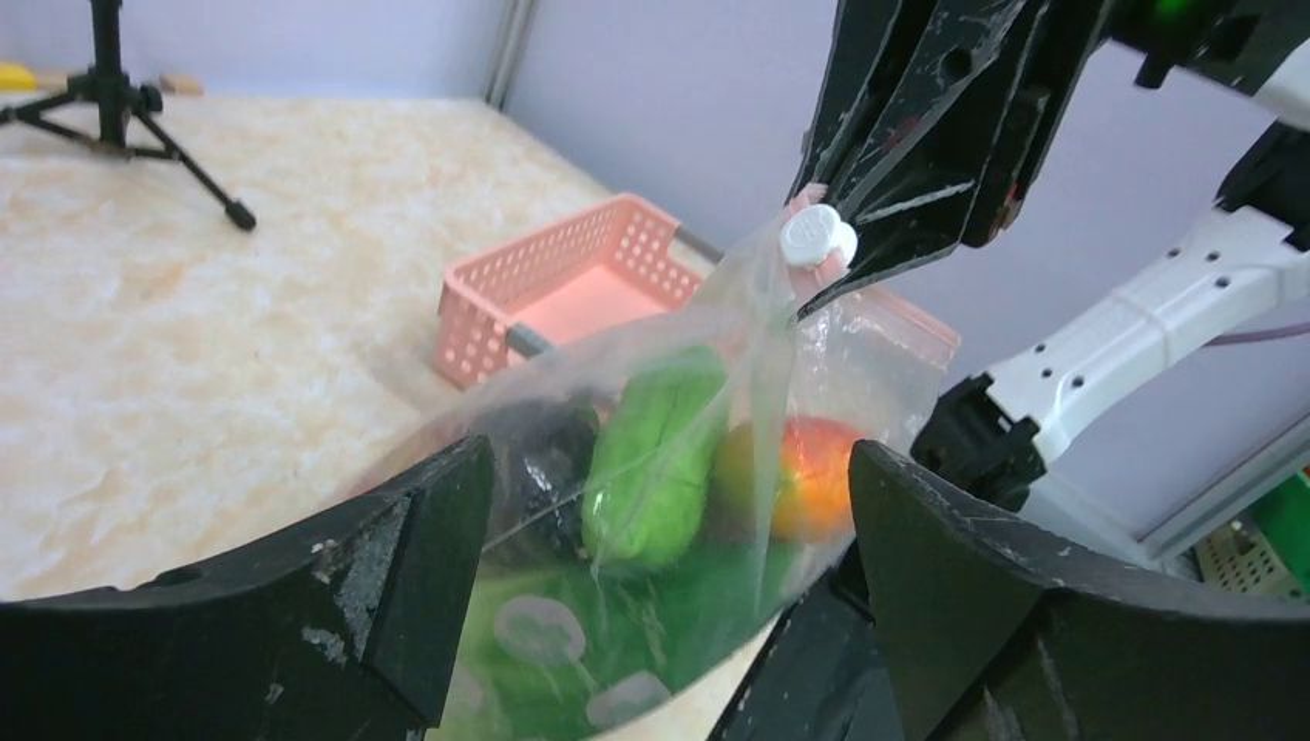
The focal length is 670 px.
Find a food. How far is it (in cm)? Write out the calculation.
Pixel: (661, 433)
Edge pixels: (628, 564), (683, 350)
Size in the image = √((683 - 628)² + (564 - 350)²) = 221 px
Actual size ≈ 6.2 cm
Distance = focal length × actual size / size in the image = 670 × 6.2 / 221 = 18.8 cm
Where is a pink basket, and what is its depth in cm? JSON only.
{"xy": [584, 277], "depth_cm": 67.2}
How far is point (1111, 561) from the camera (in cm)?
8.6
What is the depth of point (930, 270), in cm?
76.8
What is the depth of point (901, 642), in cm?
10.9
